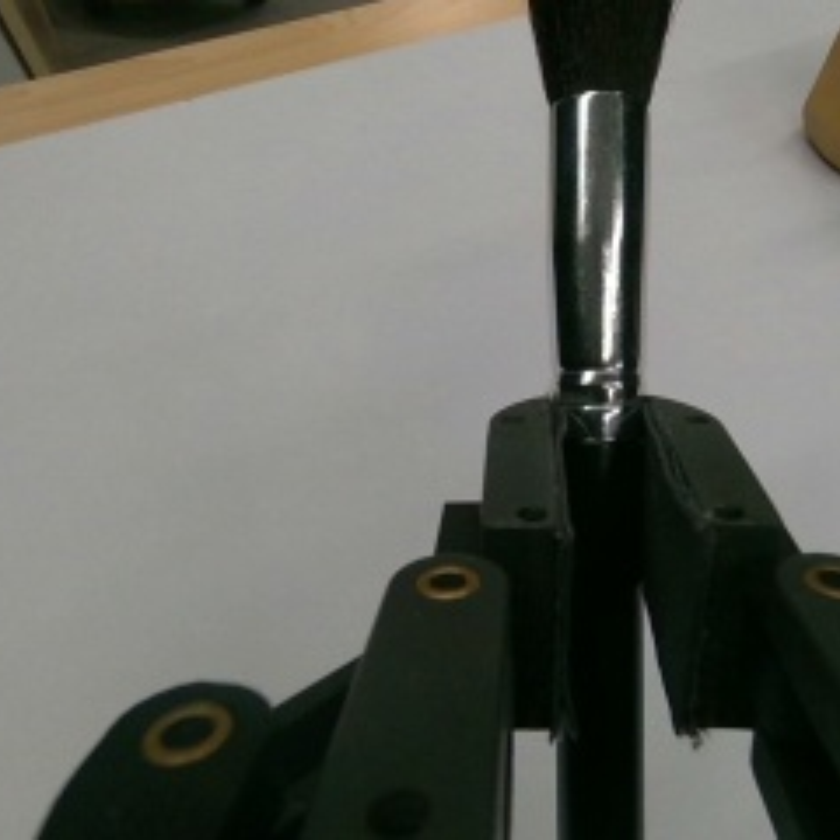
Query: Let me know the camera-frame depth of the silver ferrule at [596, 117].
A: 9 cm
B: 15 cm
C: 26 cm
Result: A
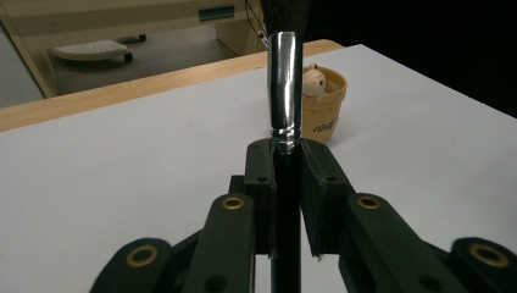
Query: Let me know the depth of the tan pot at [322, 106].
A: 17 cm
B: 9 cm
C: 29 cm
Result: C
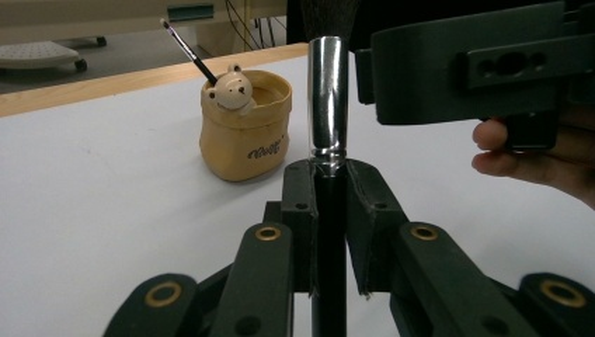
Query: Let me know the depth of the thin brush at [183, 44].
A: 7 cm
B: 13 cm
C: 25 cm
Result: C
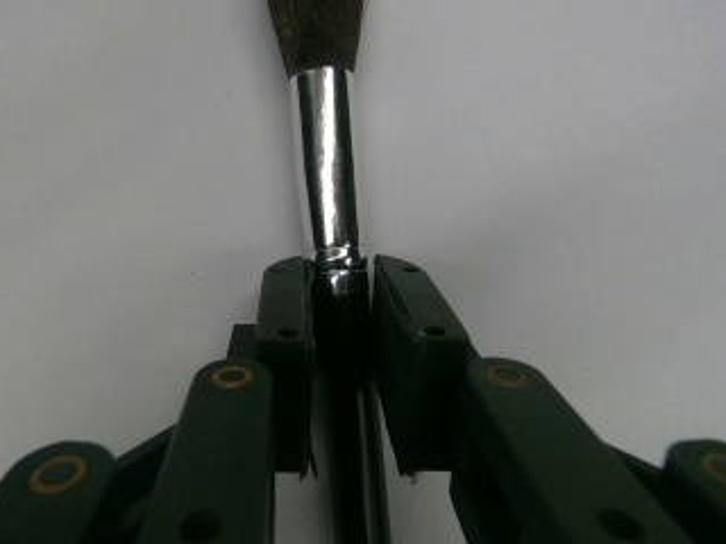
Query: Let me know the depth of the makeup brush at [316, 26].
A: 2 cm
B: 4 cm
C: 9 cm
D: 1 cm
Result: C
